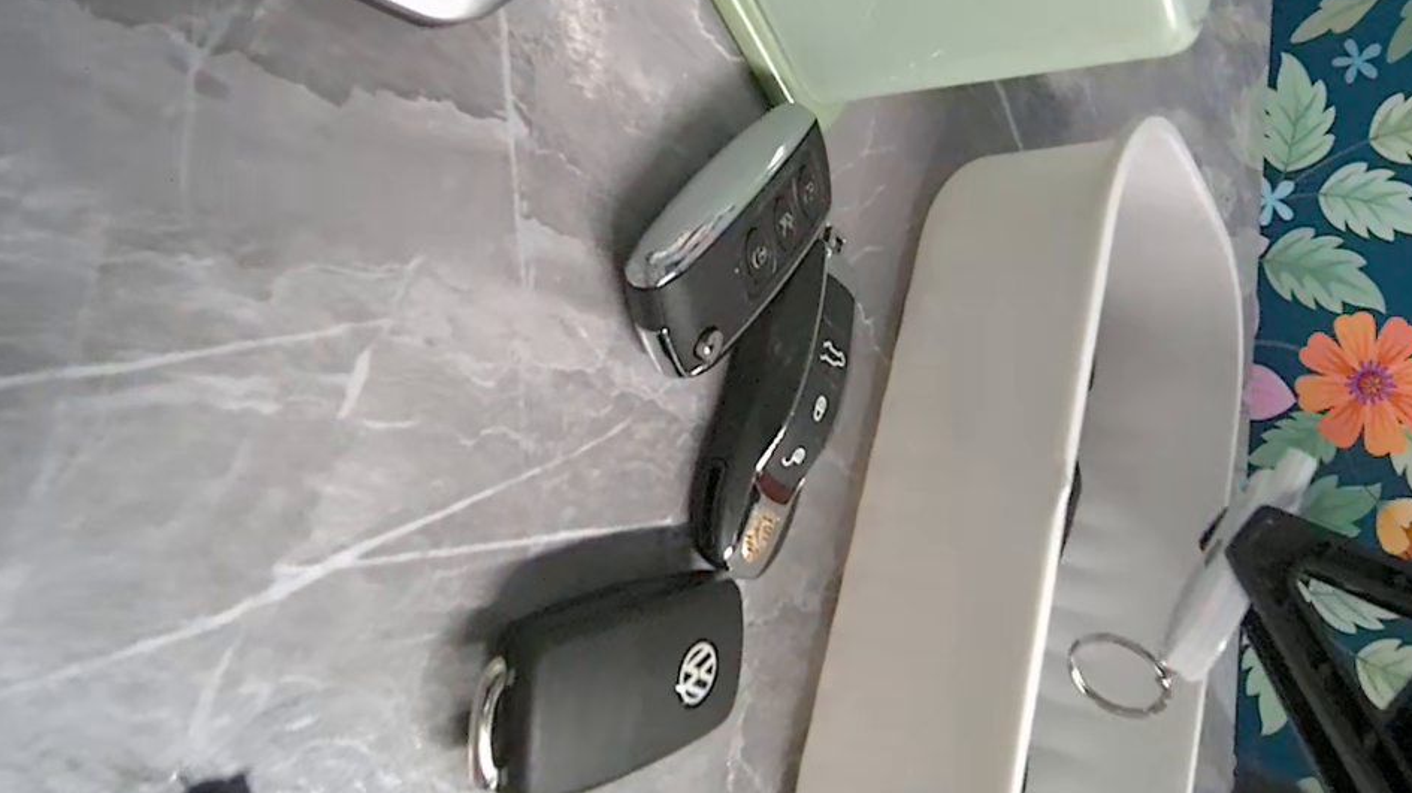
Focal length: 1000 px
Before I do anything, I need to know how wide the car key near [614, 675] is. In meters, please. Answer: Just about 0.036 m.
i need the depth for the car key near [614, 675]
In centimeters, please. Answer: It's 19.5 cm away.
